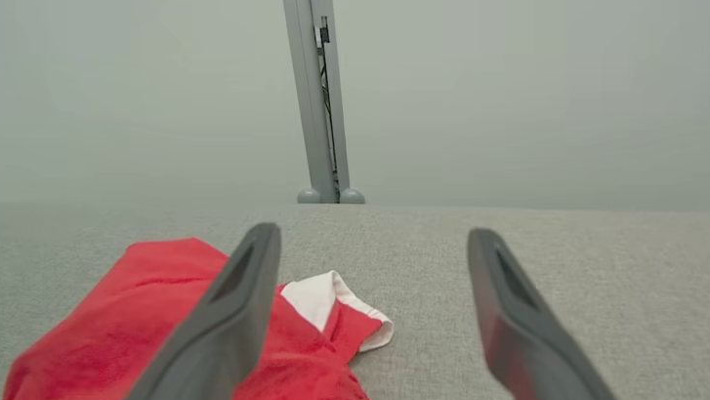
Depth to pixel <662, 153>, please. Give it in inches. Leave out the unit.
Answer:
24.2
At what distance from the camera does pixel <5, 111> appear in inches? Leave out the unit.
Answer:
31.7
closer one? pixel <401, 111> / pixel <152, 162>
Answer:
pixel <401, 111>
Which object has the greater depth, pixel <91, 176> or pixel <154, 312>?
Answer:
pixel <91, 176>
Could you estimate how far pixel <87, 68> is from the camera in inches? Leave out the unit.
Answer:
29.1
